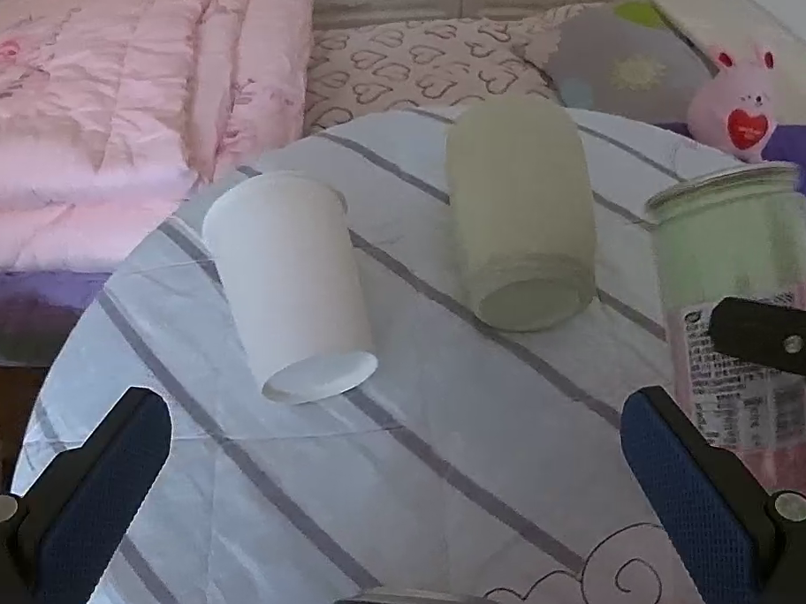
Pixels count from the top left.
Is the white paper cup seen at (299, 290) narrow enough for fingers limited to a 0.1 metres opening? True or false? true
For a robot that picked up the frosted pale-green cup seen at (524, 220), which way would it carry it to reach the white paper cup seen at (299, 290), left or right in the frame? left
